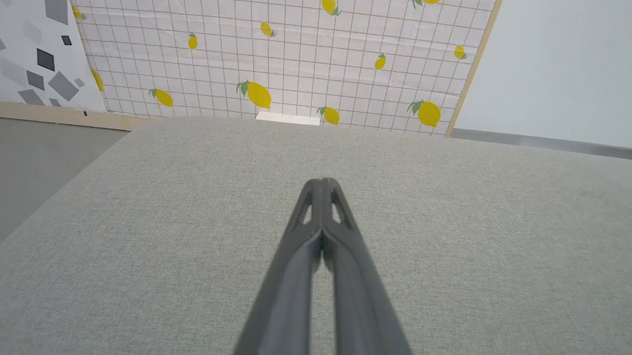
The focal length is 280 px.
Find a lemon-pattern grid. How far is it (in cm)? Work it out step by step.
Pixel: (335, 45)
Opposite edges: (85, 52), (476, 52)
Span in pixels = 476 - 85 = 391 px
Actual span ≈ 127.5 cm
Depth = focal length * actual span / span in pixels = 280 * 127.5 / 391 = 91.3 cm
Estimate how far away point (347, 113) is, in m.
1.001
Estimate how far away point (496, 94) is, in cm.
111.5
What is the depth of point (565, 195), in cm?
36.1
